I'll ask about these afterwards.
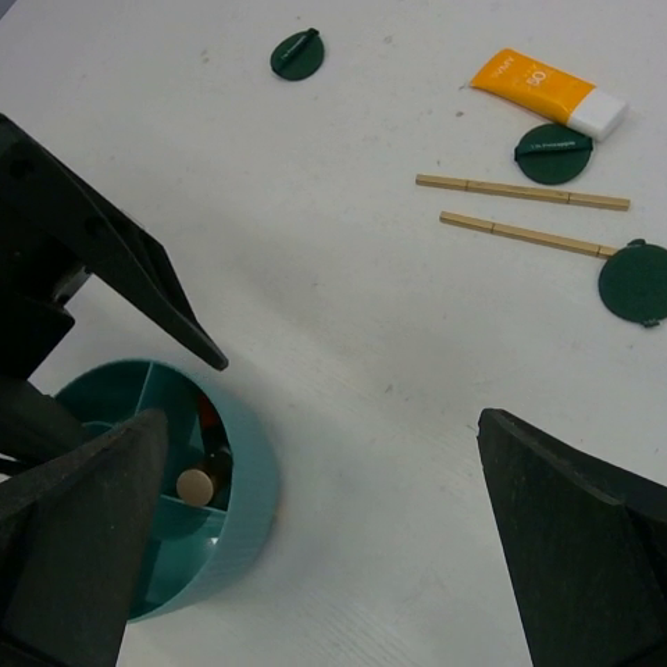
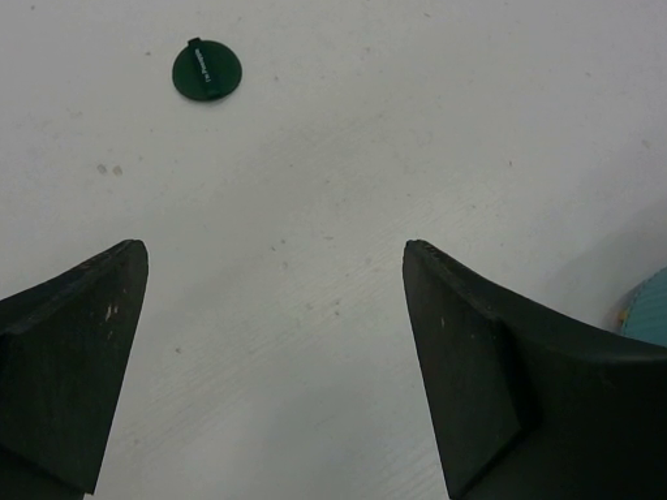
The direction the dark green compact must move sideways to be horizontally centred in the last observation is right.
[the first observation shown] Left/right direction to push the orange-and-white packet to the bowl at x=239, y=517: left.
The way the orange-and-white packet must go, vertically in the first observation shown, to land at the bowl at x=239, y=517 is down.
